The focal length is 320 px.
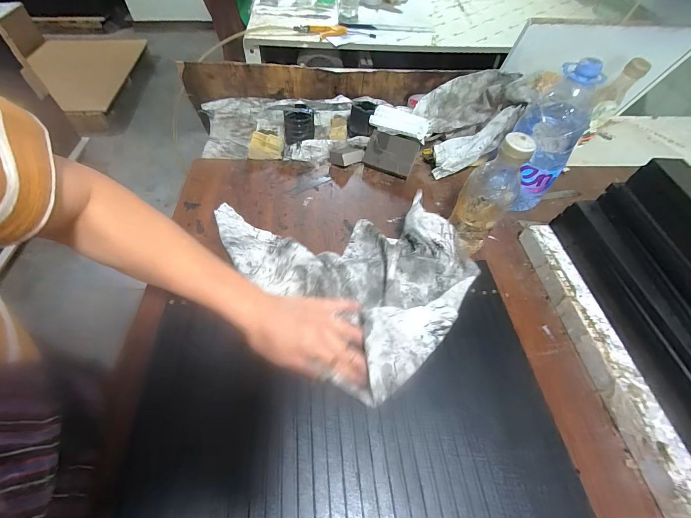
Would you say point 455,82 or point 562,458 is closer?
point 562,458

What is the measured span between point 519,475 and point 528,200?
17.75 inches

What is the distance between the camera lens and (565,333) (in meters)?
0.482

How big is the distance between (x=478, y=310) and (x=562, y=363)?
0.463 feet

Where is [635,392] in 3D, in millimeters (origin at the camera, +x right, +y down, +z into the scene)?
(354, 163, 395)

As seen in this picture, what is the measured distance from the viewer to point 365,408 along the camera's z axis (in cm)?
36.2

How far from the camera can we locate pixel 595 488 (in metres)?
0.372

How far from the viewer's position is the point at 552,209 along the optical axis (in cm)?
63.4

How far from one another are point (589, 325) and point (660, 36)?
2.027ft

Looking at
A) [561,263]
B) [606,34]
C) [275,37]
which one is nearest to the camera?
[561,263]

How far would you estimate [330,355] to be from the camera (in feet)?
1.218

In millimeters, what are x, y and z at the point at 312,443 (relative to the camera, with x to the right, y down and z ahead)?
(-36, 198, 347)

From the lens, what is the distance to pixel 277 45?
3.539ft

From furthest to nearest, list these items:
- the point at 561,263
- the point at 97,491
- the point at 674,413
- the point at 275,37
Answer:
the point at 275,37, the point at 561,263, the point at 674,413, the point at 97,491

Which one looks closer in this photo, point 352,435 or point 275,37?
point 352,435

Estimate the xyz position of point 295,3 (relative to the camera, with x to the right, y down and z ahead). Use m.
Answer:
(-0.194, -0.987, 1.249)

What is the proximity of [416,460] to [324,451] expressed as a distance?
0.315 ft

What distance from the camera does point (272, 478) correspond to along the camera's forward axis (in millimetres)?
327

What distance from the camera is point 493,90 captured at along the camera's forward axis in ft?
2.188

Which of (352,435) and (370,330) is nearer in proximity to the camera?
(352,435)

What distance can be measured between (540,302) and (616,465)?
217 millimetres

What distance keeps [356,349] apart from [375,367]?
0.124 feet

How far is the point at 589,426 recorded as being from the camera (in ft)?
1.348
